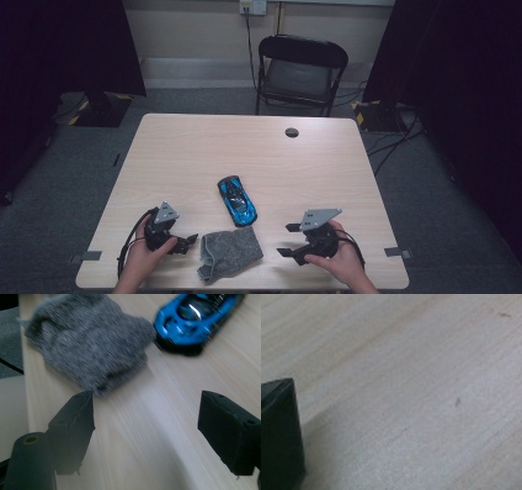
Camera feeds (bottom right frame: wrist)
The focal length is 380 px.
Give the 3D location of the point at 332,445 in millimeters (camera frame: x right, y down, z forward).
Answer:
(-15, 14, 105)

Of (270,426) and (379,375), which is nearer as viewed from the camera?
(270,426)

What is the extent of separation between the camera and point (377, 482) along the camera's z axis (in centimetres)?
10.0

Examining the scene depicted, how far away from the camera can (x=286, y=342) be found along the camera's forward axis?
0.120m

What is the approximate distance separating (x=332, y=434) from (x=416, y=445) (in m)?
0.023

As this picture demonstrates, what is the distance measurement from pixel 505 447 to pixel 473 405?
0.047 feet

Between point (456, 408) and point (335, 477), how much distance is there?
36 millimetres

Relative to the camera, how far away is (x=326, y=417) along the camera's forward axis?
108mm

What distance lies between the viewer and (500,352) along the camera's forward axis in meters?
0.109

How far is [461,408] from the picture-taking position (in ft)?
0.341

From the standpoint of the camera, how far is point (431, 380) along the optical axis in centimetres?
10.8

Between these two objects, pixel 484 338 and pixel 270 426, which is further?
pixel 484 338

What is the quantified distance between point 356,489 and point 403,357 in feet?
0.127

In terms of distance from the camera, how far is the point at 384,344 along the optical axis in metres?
0.115

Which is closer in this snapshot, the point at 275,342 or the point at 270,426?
the point at 270,426

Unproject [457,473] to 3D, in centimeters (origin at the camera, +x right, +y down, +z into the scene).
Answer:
(1.7, 2.1, 9.8)

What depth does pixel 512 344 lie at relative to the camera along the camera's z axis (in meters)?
0.109

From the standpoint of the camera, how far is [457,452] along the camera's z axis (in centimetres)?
10.0

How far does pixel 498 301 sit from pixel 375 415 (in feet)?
0.171

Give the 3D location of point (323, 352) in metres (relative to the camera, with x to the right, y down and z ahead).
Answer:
(-0.020, -0.012, 0.117)
